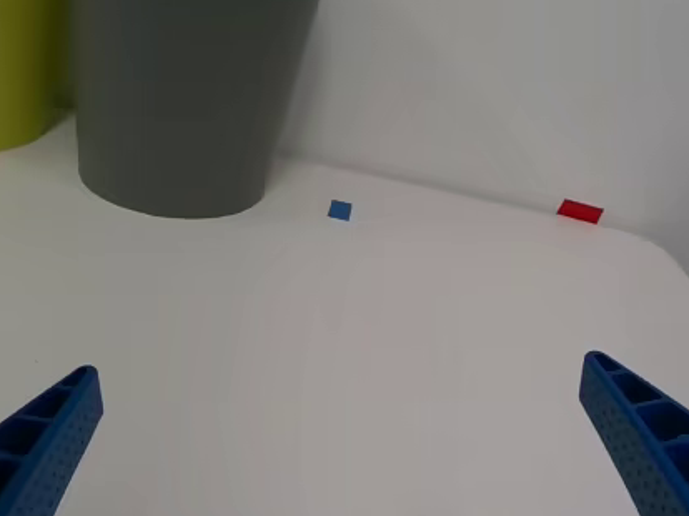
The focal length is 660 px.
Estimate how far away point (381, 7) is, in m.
0.615
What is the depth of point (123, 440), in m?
0.295
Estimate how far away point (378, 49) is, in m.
0.633
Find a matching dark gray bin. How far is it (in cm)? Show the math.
Pixel: (187, 52)
Edge pixels: (74, 36), (292, 82)
Size in the image = √((292 − 74)² + (82 − 36)²) = 223 px
Actual size ≈ 16.0 cm
Distance = focal length × actual size / size in the image = 660 × 16.0 / 223 = 47.4 cm
